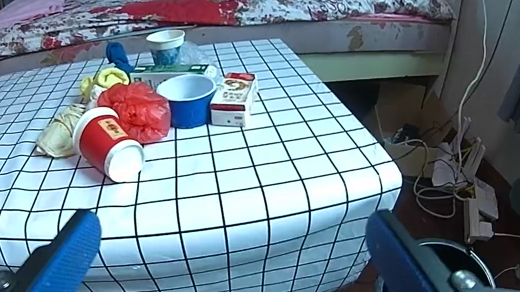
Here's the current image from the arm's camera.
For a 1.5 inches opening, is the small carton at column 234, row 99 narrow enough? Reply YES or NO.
NO

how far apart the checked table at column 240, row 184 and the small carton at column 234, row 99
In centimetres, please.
about 13.9 centimetres

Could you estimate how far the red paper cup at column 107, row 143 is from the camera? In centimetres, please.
about 33.8 centimetres

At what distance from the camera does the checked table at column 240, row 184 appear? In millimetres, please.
about 346 millimetres

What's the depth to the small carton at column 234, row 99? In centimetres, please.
about 44.3 centimetres

